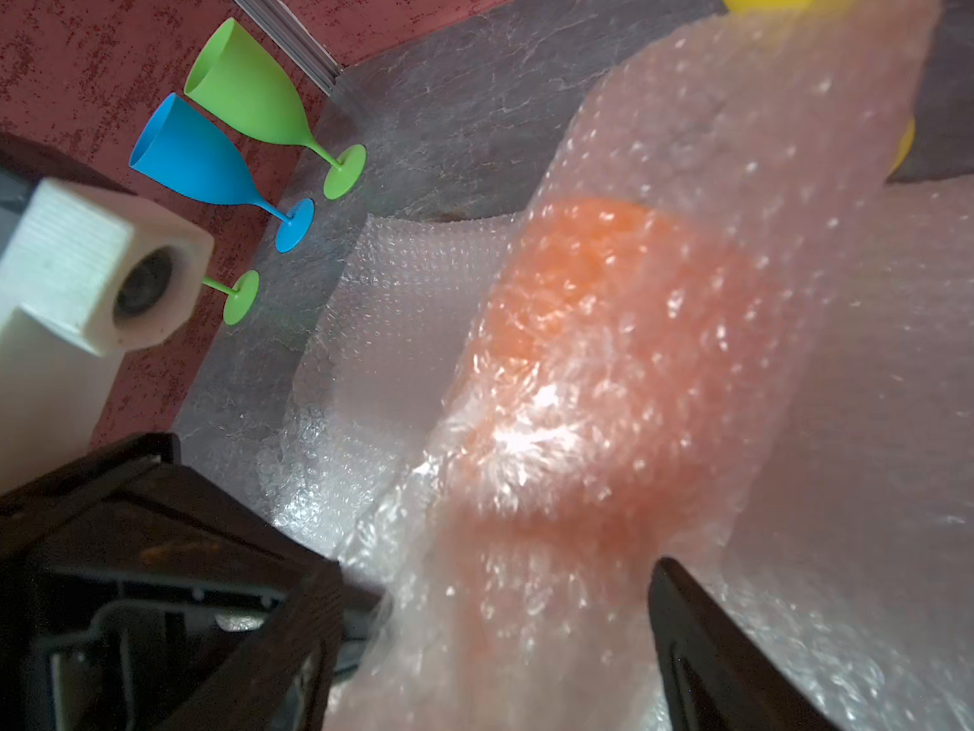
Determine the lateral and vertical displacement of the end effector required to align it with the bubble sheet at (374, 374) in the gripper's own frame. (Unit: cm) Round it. left 9 centimeters / down 8 centimeters
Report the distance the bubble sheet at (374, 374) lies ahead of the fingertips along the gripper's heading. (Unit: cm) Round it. 22 centimeters
